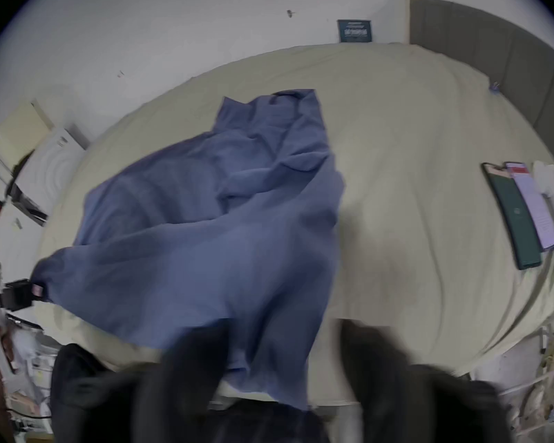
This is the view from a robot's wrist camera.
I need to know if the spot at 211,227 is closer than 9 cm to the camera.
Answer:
No
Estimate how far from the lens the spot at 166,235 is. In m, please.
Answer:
0.223
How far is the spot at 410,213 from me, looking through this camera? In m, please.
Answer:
0.174
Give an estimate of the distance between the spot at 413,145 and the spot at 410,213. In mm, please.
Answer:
116
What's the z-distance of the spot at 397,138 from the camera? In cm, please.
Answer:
22.7
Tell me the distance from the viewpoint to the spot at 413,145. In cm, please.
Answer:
21.5
